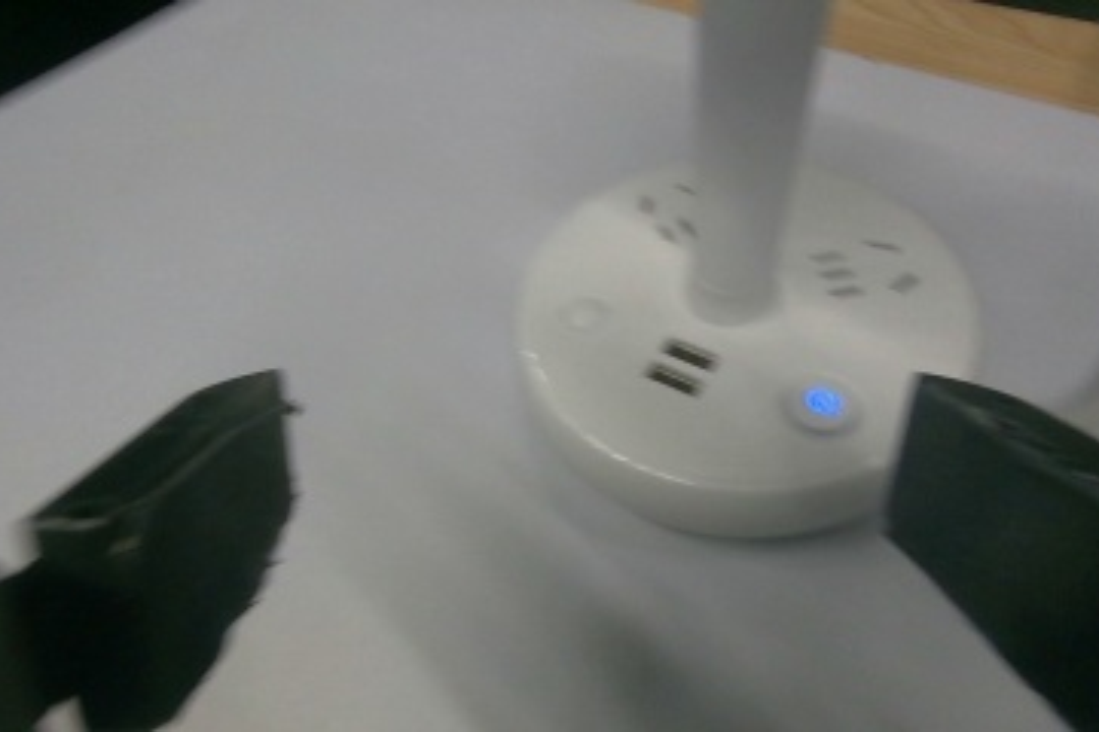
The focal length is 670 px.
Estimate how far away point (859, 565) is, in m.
0.16
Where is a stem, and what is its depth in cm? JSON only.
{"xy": [761, 138], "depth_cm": 12.8}
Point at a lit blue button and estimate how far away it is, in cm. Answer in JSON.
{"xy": [819, 404], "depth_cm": 15.1}
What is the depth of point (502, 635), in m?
0.16
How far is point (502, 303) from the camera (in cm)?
22.7
